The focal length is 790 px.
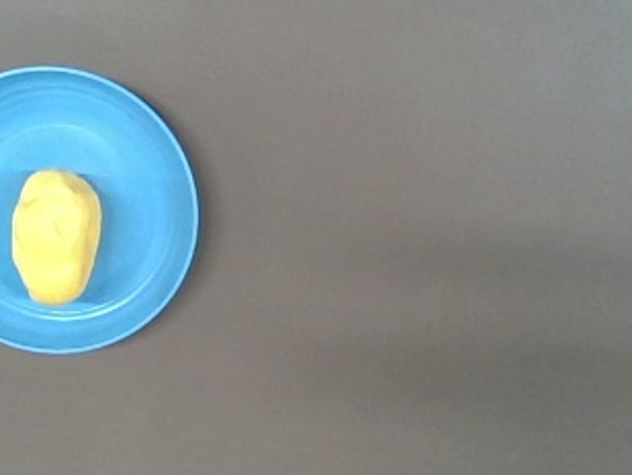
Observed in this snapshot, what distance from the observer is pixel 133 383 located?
1.881 feet

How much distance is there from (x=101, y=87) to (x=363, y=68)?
17.7 cm

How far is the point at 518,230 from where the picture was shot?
575 mm

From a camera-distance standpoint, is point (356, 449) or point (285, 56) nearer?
point (285, 56)

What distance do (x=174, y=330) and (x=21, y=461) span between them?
0.157 m

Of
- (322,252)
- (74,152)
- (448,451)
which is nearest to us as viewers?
(74,152)

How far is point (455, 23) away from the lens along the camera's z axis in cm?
54.0

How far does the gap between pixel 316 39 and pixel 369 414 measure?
27.3 cm

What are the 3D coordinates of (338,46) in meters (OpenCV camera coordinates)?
(0.014, -0.129, 0.536)

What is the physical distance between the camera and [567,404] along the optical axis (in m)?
0.605

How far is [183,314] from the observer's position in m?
0.565

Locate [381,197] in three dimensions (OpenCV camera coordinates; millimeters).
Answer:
(44, -28, 561)

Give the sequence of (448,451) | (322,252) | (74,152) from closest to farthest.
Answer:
(74,152), (322,252), (448,451)

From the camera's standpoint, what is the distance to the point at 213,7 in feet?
1.712

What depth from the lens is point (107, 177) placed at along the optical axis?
535mm

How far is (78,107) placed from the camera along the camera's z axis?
0.521 meters

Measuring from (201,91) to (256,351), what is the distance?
7.49 inches

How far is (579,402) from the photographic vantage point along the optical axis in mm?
606

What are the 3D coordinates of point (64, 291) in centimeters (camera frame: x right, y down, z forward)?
(-16.4, 3.5, 50.1)

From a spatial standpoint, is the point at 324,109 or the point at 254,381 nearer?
the point at 324,109

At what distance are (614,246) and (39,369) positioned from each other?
1.384ft

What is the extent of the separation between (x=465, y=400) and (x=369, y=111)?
224 millimetres

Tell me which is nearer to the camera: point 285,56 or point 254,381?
point 285,56
